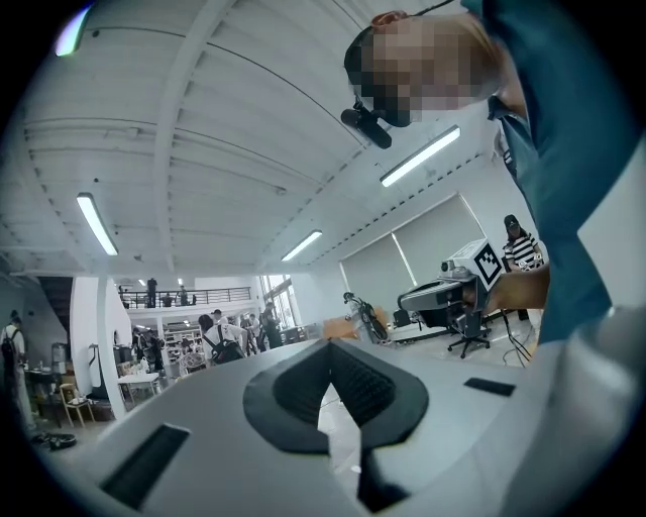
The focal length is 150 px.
- closer to camera (point (383, 166) vs point (359, 284)): point (383, 166)
- point (377, 322) camera depth: 2.83 m
- nearer of point (422, 206) and point (250, 271): point (422, 206)
